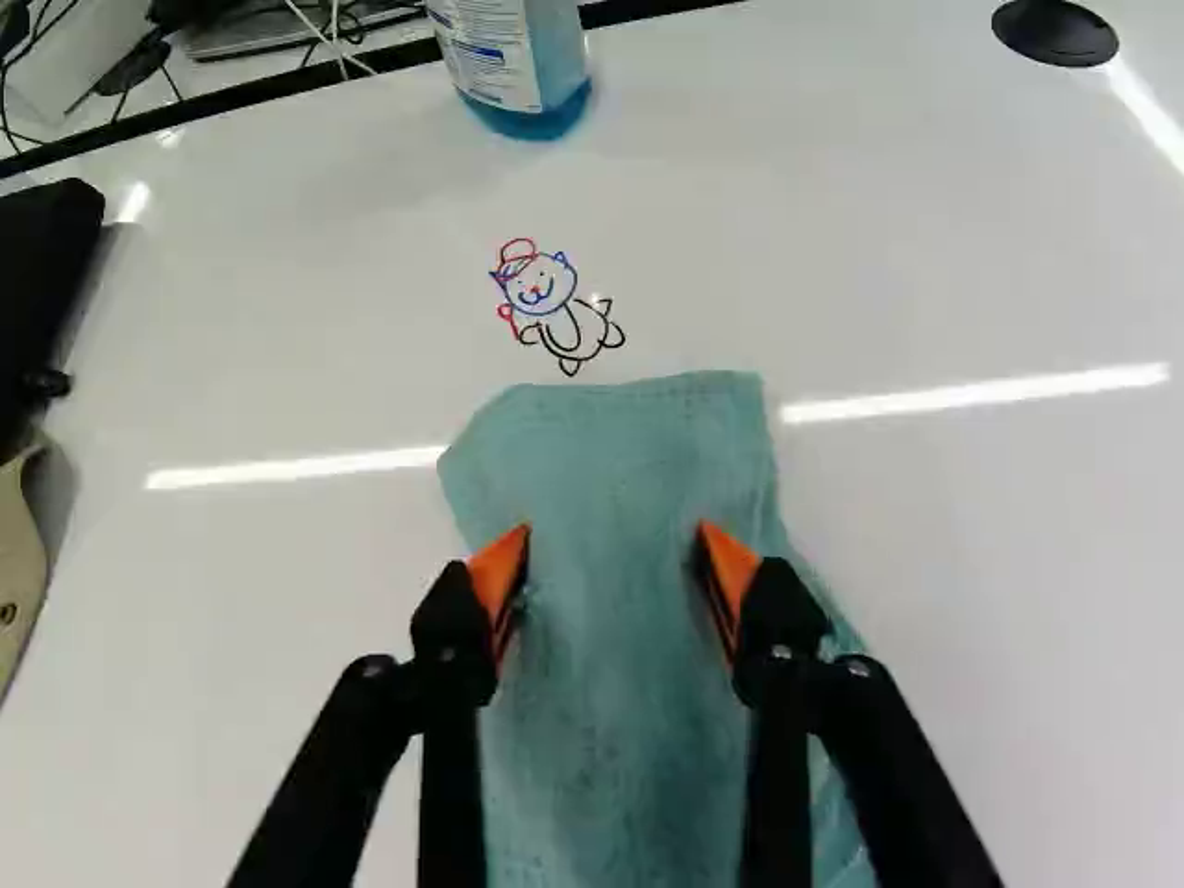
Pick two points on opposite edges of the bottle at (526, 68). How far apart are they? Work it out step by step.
Physical span ~ 9.6 cm
Opposite edges: (448, 68), (585, 68)
Span in pixels = 585 - 448 = 137 px
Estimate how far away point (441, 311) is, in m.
0.279
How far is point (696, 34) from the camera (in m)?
0.348
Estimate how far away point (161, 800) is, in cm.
19.6
